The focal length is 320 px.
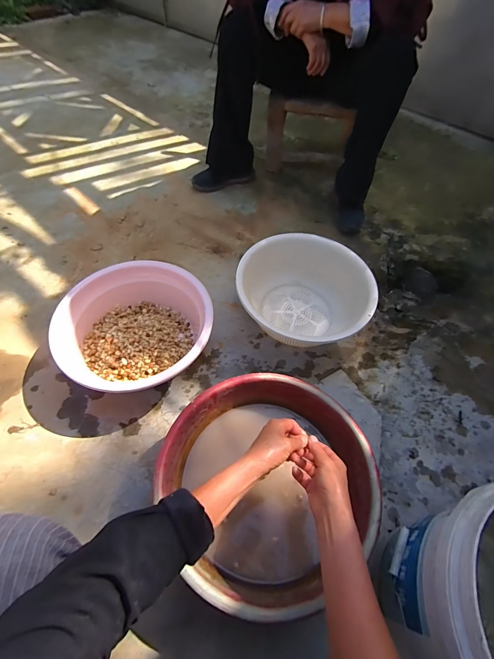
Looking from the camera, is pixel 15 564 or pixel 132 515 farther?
pixel 132 515

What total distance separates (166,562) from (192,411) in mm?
307

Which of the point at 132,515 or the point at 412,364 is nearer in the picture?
the point at 132,515

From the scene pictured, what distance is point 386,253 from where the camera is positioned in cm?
112.5

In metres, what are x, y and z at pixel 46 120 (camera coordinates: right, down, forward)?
(-0.987, -1.031, 1.558)

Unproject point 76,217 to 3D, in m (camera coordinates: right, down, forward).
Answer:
(-0.621, -0.407, 1.152)

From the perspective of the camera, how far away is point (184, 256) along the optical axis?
3.504 ft

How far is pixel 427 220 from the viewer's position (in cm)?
120.1

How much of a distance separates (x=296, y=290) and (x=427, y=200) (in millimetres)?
740

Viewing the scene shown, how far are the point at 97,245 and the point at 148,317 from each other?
0.40 meters

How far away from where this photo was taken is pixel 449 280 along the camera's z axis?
1103 millimetres

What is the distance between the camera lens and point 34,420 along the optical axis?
751 mm

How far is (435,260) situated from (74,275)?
120.2 cm

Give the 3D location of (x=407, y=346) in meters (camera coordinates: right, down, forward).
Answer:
(0.464, 0.049, 0.911)

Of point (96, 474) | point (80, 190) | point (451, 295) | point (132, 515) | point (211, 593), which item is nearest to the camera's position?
point (132, 515)

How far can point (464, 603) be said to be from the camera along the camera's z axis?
1.063 ft

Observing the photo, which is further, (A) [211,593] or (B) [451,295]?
(B) [451,295]

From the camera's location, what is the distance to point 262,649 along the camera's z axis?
1.775 feet

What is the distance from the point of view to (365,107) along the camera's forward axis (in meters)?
0.97

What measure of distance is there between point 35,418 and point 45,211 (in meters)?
0.82

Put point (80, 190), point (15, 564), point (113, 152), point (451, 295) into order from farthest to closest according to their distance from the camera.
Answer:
point (113, 152), point (80, 190), point (451, 295), point (15, 564)

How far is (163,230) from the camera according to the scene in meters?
1.14

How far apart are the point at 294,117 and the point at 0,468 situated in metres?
1.73
